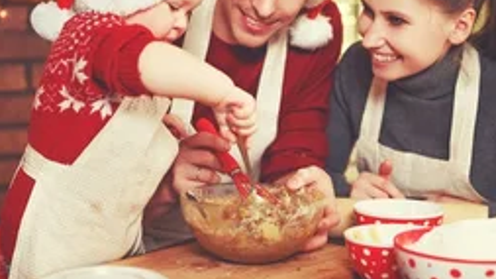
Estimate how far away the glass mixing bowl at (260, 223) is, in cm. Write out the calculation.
Edges: (180, 207), (323, 212)
Actual size ≈ 18.0 cm
Apparent size = √((323 - 180)² + (212 - 207)²) = 143 px
Focal length ≈ 1220 px
Distance from the camera = focal length × actual size / apparent size = 1220 × 18.0 / 143 = 153.6 cm
